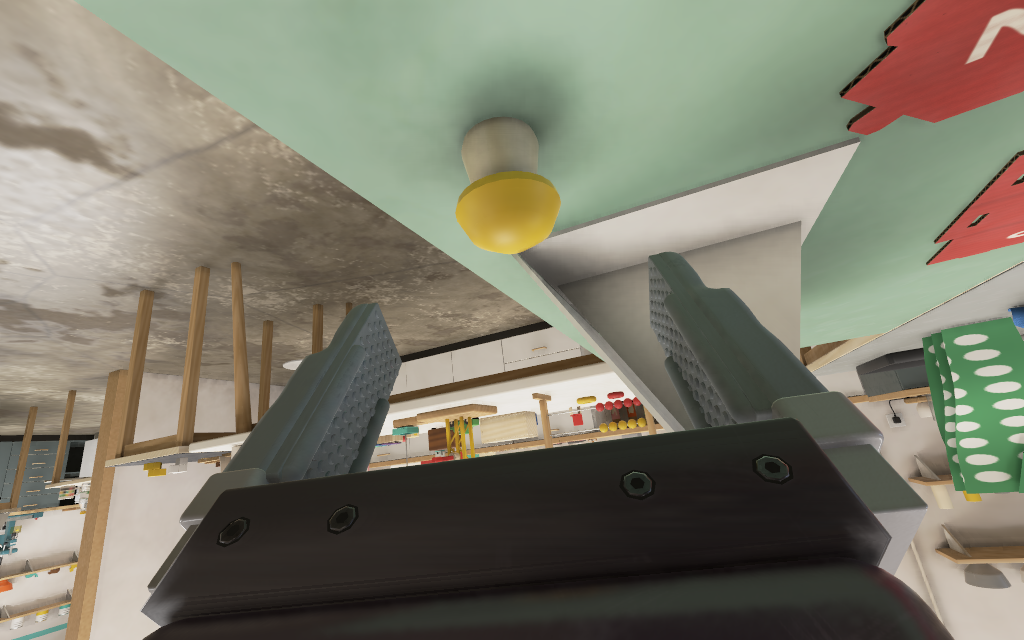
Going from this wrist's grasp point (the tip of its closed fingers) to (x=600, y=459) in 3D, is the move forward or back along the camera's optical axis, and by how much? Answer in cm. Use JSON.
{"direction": "back", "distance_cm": 9.1}

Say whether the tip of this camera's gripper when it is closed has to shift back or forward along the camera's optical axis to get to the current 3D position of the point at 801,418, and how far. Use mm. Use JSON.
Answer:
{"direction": "back", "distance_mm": 81}

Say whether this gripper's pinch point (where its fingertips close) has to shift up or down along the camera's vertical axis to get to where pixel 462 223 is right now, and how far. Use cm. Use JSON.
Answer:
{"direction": "up", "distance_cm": 3.6}

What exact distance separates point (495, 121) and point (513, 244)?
5.0cm

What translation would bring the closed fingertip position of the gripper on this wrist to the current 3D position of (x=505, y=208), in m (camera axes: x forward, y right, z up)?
(0.003, -0.004, 0.039)

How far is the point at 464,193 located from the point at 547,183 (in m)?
0.032

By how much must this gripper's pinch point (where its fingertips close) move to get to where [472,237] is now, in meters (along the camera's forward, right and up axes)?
(0.017, -0.017, 0.031)

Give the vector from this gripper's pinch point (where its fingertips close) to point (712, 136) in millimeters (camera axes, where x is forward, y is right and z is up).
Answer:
(45, 93, 84)

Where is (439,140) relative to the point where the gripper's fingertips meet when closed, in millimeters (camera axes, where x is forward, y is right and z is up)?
(25, -32, 73)

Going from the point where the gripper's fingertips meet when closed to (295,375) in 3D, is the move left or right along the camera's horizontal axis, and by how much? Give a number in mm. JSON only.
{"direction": "left", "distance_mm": 62}

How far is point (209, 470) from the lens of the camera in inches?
136.41

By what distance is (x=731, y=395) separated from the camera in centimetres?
8.3

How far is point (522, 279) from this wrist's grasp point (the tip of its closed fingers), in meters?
0.183

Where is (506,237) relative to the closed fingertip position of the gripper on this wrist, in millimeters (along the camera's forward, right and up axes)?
(10, -3, 29)

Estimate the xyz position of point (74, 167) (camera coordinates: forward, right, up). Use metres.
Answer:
(1.209, -1.254, 0.437)

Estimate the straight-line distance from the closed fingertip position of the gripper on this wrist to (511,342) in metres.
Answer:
3.068

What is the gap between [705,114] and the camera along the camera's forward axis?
0.602 ft

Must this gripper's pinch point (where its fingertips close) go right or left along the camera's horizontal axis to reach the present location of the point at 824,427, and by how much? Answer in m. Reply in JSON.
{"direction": "right", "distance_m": 0.050}

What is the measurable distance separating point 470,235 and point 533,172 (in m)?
0.037

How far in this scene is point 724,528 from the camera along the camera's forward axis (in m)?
0.051
